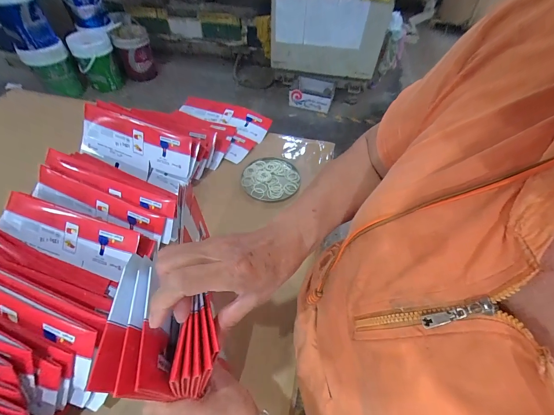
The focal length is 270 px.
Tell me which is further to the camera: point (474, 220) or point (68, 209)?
point (68, 209)

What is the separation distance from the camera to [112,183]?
0.615 meters

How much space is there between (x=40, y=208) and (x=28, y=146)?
0.578 metres

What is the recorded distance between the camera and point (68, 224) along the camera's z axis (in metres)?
0.559

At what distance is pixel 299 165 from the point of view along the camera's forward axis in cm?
80.3

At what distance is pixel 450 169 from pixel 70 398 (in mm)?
575

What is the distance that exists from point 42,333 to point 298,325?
1.248 feet

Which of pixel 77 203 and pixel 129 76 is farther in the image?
pixel 129 76

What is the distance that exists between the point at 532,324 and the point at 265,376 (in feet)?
1.460

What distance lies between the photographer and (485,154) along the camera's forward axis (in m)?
0.154

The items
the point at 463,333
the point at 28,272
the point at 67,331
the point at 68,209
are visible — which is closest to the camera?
the point at 463,333

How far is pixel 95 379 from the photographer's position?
7.66 inches

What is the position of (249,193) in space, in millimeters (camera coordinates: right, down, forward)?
(-76, -40, 749)

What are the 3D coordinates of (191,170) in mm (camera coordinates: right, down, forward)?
(-229, -100, 719)

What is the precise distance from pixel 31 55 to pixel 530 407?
2.949m

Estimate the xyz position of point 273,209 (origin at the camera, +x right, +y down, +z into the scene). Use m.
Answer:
(-0.009, 0.004, 0.731)

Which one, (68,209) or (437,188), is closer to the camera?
(437,188)

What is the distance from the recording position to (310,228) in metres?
0.264

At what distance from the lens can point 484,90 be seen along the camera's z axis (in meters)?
0.169

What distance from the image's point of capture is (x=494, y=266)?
0.144m

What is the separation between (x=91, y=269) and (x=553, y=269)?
2.250ft

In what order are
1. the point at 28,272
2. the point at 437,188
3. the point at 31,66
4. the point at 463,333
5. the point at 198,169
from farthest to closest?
the point at 31,66, the point at 198,169, the point at 28,272, the point at 437,188, the point at 463,333

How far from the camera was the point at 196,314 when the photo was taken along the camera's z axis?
21.9 centimetres
